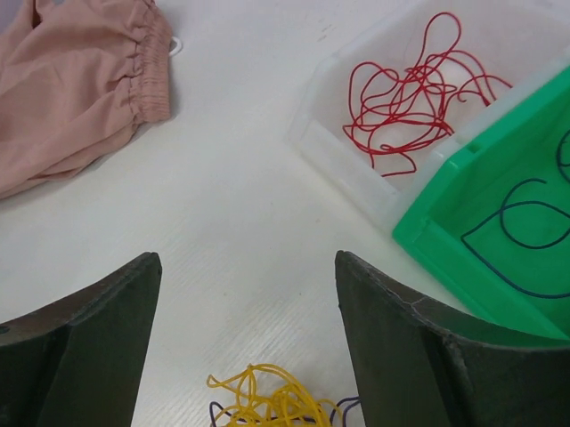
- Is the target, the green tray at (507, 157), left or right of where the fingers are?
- My answer: right.
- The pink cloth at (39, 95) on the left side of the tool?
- Yes.
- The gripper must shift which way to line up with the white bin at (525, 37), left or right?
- Looks like right.
